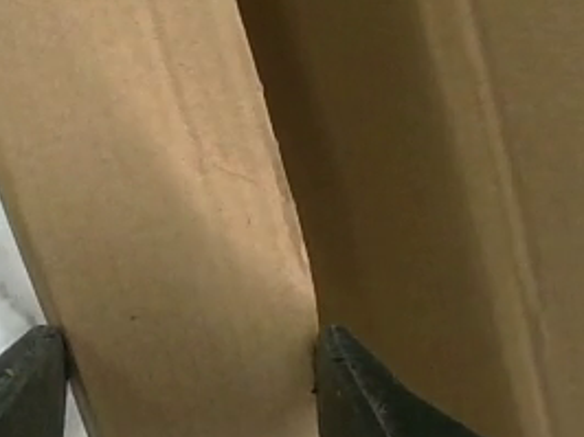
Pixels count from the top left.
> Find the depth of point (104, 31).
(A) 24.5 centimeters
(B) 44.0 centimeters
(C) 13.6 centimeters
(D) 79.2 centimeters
(C)
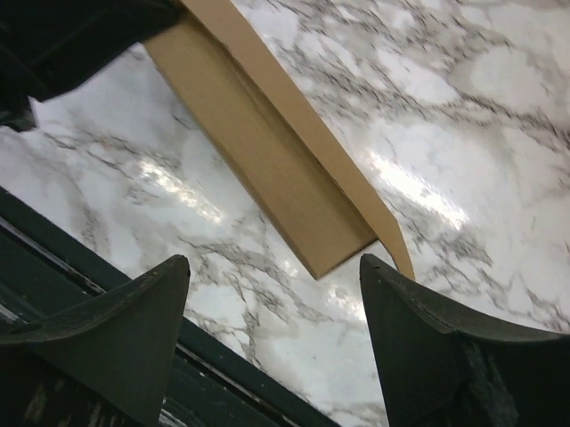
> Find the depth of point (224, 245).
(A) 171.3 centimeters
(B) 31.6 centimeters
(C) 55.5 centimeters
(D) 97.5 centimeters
(B)
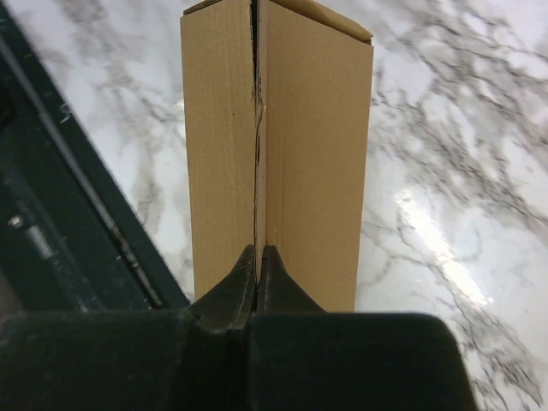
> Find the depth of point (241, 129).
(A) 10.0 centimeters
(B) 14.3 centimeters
(B)
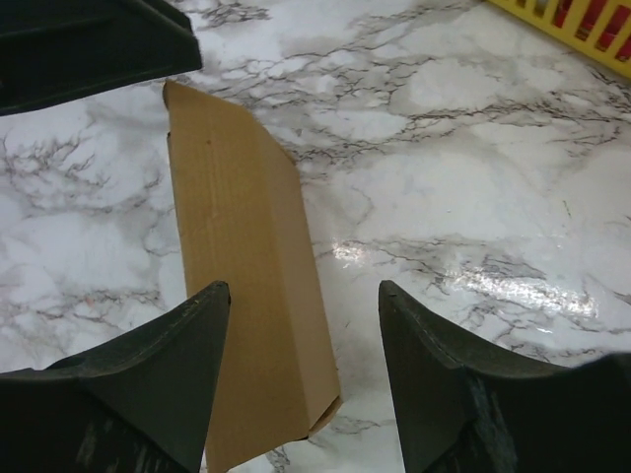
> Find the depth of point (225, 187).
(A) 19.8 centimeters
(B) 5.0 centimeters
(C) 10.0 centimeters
(A)
